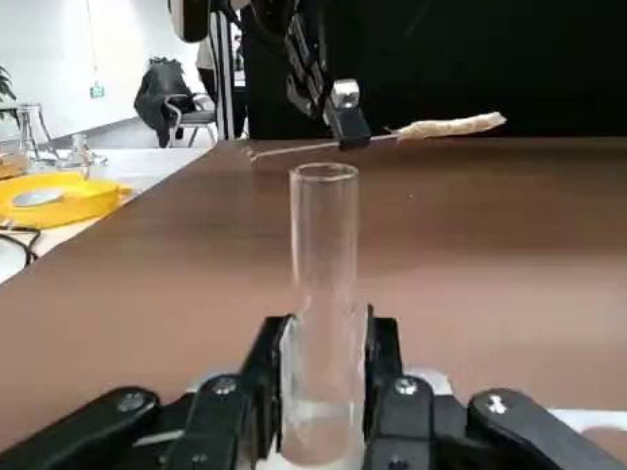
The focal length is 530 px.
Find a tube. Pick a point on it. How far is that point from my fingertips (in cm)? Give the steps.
Where the fingertips would meet: at (333, 343), depth ≈ 15.6 cm
Tube: at (324, 356), depth ≈ 14.0 cm
Ahead = object depth − fingertip depth = 14.0 − 15.6 = -1.6 cm
Right of the fingertips ≈ -0.2 cm
Down from the fingertips ≈ -0.2 cm
Total distance = √(ahead² + right² + down²) = √((-1.6)² + (-0.2)² + (-0.2)²) = 1.6 cm
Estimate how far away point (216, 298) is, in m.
0.47
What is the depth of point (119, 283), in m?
0.50
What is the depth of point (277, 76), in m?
1.29
